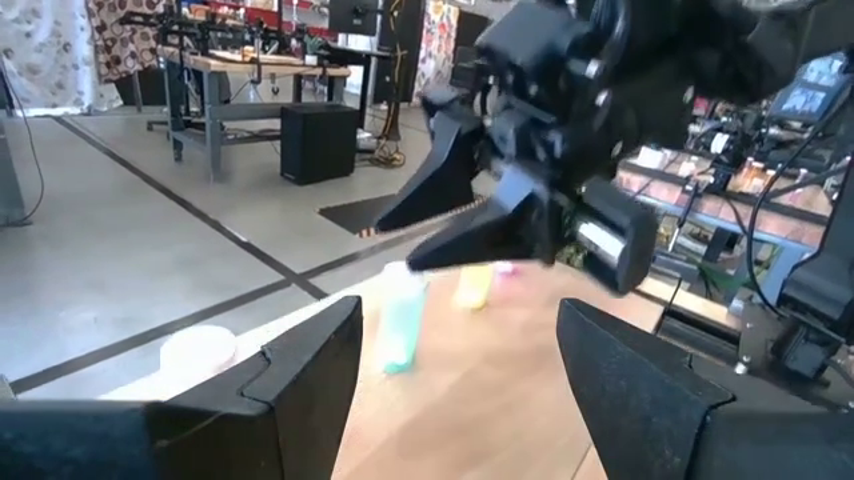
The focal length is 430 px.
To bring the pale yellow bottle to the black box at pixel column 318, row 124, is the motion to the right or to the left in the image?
left

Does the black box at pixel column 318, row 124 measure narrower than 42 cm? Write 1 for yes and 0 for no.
0

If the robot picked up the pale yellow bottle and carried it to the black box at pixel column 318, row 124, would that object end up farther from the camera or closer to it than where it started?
farther

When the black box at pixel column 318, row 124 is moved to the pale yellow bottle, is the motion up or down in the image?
down

